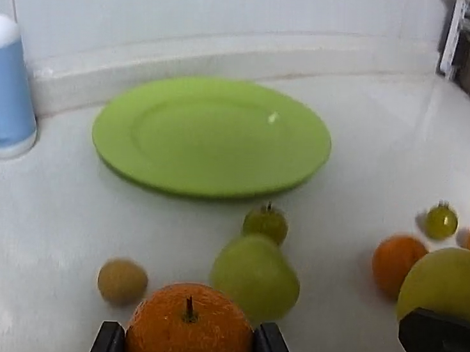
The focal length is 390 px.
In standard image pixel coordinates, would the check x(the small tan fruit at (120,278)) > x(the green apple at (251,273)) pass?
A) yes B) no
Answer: B
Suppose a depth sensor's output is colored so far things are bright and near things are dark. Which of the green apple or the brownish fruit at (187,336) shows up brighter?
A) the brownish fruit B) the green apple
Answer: B
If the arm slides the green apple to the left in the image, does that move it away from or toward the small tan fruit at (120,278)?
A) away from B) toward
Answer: B
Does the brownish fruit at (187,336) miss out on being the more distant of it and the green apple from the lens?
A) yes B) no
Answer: A
